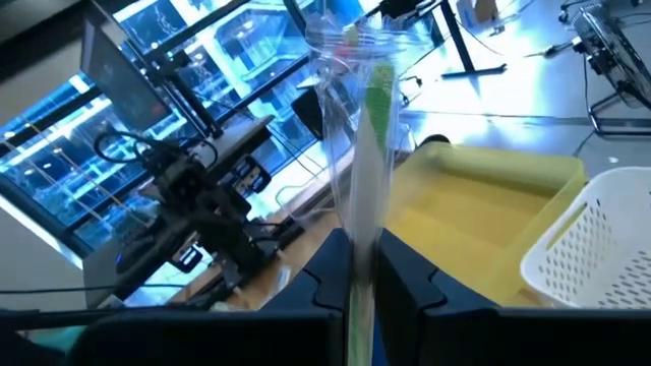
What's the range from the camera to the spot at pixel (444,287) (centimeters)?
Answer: 6.5 cm, roughly.
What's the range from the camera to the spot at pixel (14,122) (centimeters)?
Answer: 278.6 cm, roughly.
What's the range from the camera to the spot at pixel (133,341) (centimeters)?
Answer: 3.5 cm, roughly.
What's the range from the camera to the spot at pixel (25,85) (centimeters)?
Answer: 271.8 cm, roughly.
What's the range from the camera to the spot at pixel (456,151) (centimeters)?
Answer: 53.0 cm, roughly.
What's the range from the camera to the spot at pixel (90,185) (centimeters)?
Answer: 306.3 cm, roughly.
